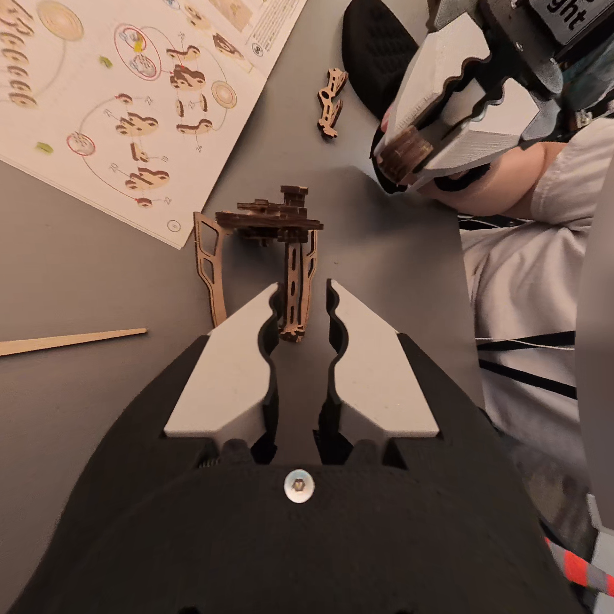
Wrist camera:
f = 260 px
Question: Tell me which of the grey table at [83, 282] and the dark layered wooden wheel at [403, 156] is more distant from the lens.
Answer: the grey table

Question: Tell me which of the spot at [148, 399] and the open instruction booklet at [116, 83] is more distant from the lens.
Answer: the open instruction booklet at [116, 83]

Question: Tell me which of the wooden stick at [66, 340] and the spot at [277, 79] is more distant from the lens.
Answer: the spot at [277, 79]

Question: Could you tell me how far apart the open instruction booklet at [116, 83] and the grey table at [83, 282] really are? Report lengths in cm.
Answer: approx. 10.1 centimeters

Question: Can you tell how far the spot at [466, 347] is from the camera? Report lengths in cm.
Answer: approx. 32.2 centimeters

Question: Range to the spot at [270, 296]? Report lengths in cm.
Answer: approx. 11.8 centimeters

